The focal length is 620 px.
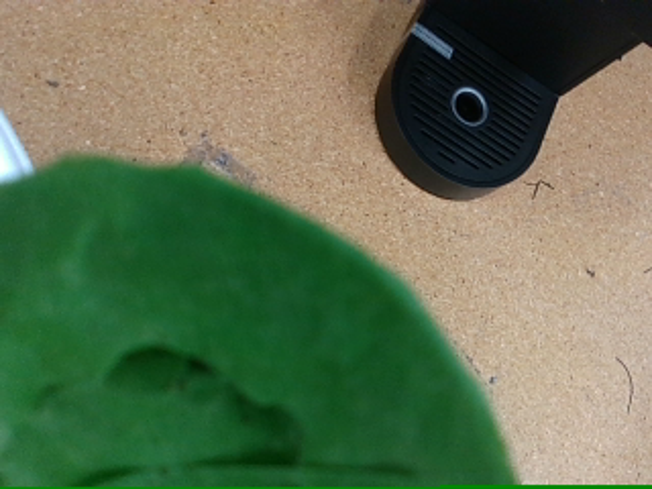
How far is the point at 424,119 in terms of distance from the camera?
41.1 cm

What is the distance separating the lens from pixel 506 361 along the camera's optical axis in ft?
1.392

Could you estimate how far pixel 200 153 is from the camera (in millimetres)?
382

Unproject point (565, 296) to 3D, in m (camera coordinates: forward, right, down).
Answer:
(0.454, 0.166, 0.038)

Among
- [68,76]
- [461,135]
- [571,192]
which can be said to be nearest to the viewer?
[68,76]

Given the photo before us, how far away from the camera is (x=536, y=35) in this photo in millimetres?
412

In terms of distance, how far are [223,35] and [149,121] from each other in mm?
78

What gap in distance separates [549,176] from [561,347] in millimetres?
128

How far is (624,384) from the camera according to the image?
45.4 centimetres

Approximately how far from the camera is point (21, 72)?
14.04 inches

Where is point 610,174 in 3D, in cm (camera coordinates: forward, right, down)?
(49.5, 21.6, -5.5)

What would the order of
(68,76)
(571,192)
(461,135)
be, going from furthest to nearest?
(571,192)
(461,135)
(68,76)

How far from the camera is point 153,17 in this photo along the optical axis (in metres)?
0.392

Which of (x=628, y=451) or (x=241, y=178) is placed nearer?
(x=241, y=178)

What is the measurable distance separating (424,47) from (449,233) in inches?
4.98

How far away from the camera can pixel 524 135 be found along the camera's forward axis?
0.435m

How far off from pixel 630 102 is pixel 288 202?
1.030 ft

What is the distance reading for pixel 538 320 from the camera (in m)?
0.441

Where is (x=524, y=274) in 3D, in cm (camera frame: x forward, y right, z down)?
(44.6, 13.4, 2.1)

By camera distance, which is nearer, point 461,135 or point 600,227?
point 461,135

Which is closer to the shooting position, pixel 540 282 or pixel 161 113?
pixel 161 113

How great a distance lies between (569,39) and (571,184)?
11.7cm

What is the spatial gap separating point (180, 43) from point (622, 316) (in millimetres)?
366
